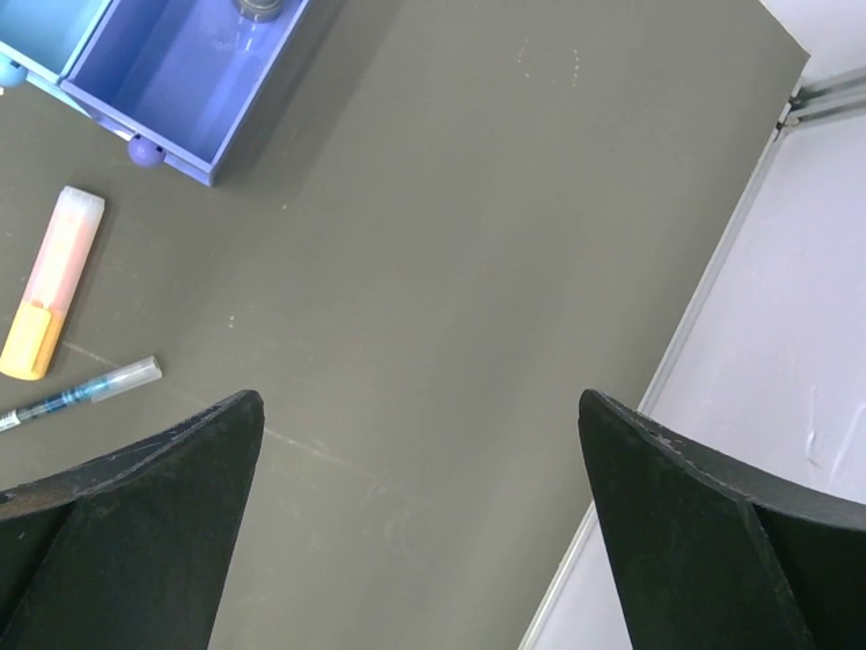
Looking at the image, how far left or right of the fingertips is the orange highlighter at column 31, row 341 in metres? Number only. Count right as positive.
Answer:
-0.232
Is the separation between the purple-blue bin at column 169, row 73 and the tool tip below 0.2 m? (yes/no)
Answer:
No.
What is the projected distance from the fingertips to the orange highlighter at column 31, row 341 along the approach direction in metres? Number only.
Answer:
0.113
